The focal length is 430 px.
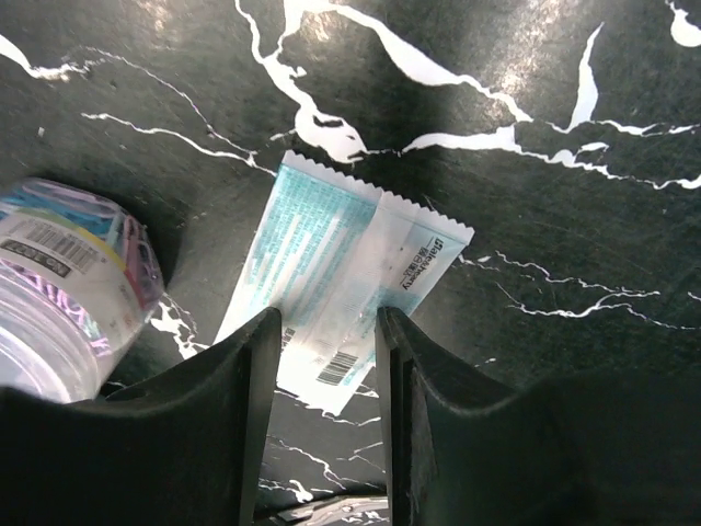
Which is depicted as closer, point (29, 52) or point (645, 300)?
point (29, 52)

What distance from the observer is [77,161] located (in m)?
0.13

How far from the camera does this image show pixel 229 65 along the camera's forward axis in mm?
108

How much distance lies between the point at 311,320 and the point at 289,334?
0.01 meters

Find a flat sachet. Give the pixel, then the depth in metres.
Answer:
(329, 263), 0.139 metres

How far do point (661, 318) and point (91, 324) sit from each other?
171 millimetres

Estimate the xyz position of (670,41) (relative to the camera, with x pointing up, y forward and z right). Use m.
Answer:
(0.051, 0.096, 0.072)

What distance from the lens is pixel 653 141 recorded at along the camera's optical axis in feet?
0.36

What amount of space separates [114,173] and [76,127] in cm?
1.5

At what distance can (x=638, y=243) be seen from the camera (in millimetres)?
126

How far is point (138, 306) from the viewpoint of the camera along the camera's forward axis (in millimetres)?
131

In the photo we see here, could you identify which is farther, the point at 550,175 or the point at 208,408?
the point at 550,175

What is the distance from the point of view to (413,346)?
102 millimetres

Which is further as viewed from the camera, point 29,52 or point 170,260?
point 170,260

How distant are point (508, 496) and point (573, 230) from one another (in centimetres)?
10.0

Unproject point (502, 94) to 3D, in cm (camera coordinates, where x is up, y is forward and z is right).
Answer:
(4.3, 10.6, 3.7)

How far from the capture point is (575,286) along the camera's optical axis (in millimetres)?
136

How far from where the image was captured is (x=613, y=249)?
0.13 metres
